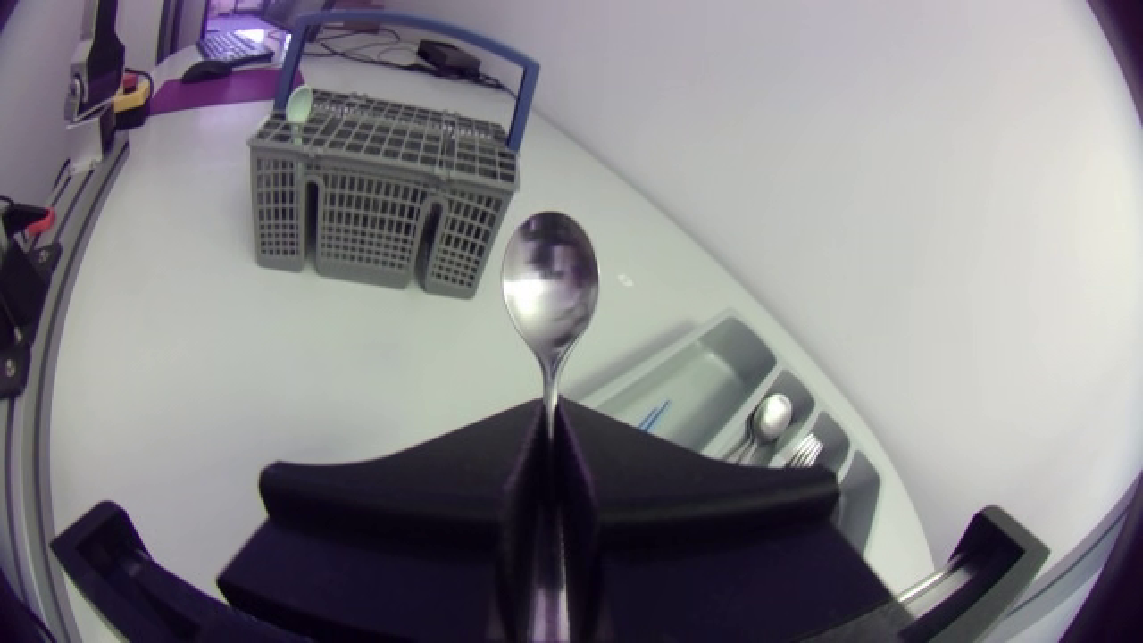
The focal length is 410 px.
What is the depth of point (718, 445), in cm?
27.5
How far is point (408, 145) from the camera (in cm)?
28.8
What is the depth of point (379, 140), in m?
0.28
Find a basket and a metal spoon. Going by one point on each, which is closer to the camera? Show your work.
Basket: at (386, 177), depth ~ 26.6 cm
Metal spoon: at (549, 277), depth ~ 11.8 cm
Depths: 11.8 < 26.6
Answer: metal spoon
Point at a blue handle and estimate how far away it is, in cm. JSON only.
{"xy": [370, 15], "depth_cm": 22.6}
